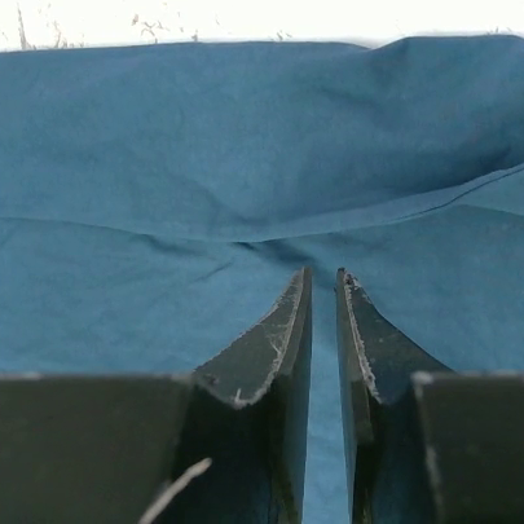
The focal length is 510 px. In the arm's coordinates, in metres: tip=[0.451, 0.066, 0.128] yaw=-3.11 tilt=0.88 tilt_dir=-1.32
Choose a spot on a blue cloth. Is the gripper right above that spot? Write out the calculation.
Blue cloth: pixel (123, 201)
Where the gripper would land: (381, 252)
Gap right in the picture ≈ -0.150 m
Gap up in the picture ≈ 0.028 m
Picture right, in the arm's axes = (cos(yaw), sin(yaw)) = (cos(-3.11), sin(-3.11)) = (-1.000, -0.032)
Picture up, in the arm's axes = (-sin(yaw), cos(yaw)) = (0.032, -1.000)
Move = gap right × picture right + gap up × picture up = -0.150 × (-1.000, -0.032) + 0.028 × (0.032, -1.000) = (0.151, -0.023) m
Target = tip + move = (0.451, 0.066) + (0.151, -0.023) = (0.602, 0.043) m
Distance to move = √(0.151² + (-0.023)²) = 0.153 m
Lined up (within 0.02 m)? 0.153 ≥ 0.02, so no
